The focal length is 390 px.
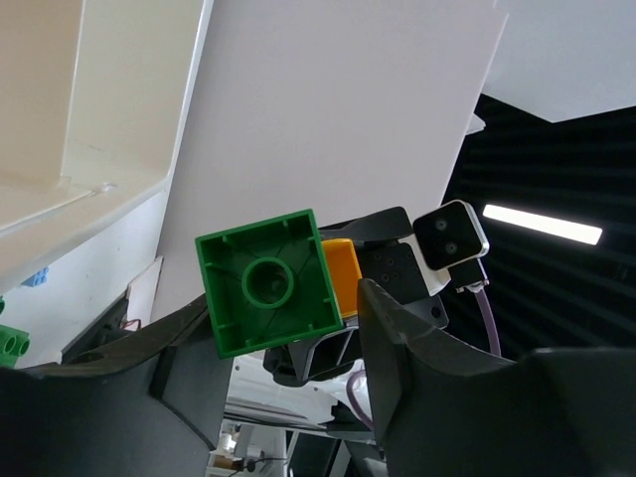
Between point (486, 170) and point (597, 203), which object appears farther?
point (486, 170)

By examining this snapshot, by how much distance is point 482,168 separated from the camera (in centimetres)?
365.5

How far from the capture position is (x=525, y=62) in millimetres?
1126

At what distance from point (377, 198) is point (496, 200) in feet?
9.906

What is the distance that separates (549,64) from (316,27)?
0.779 metres

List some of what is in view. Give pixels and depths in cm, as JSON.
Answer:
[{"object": "green lego", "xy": [268, 283], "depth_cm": 11.2}, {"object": "dark ribbed panel", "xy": [566, 318], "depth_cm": 267.2}, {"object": "bright light strip", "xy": [542, 224], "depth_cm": 274.0}]

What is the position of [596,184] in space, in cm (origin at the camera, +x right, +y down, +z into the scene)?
(188.7, -40.9, 262.2)

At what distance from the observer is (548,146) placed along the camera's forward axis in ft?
9.924

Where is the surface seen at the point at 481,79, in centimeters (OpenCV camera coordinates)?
(32.8, -33.4, 78.3)

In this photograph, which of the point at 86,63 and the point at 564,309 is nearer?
the point at 86,63

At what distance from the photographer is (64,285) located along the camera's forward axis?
0.367 metres

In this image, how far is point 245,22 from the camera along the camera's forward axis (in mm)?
700

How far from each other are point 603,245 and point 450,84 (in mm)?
2341

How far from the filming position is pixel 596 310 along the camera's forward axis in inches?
97.09

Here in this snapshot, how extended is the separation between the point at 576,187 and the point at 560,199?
12.7 centimetres

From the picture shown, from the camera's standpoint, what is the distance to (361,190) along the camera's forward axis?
2.631ft

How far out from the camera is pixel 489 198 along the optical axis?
351.9 centimetres

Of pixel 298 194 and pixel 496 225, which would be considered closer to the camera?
pixel 298 194
